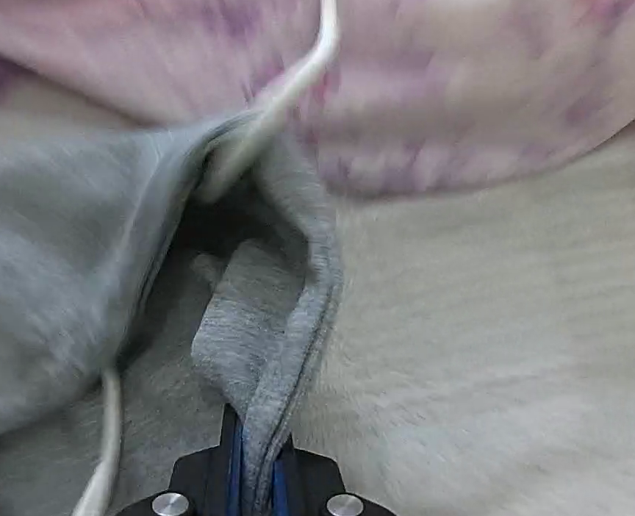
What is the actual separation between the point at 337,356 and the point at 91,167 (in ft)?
0.44

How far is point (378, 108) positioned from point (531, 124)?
0.08m

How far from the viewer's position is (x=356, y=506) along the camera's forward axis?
0.246 feet

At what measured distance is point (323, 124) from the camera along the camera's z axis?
22.0 cm

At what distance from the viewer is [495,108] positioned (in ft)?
0.69

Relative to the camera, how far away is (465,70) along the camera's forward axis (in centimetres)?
20.0

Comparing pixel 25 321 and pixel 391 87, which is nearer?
pixel 25 321

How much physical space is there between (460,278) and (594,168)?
9.9 centimetres

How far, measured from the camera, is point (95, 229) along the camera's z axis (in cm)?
15.2

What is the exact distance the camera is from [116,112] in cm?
25.9

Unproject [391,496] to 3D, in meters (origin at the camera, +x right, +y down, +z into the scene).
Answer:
(0.035, 0.103, 0.179)

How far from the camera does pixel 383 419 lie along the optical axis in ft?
0.64

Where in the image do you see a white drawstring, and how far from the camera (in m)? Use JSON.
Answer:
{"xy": [110, 437], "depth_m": 0.153}

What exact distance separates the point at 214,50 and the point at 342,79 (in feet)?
0.24

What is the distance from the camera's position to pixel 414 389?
19.9 centimetres

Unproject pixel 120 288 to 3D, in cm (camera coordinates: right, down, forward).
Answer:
(-7.0, 1.0, 15.2)

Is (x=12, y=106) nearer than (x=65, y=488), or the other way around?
(x=65, y=488)

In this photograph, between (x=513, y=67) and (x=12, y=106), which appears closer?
(x=513, y=67)
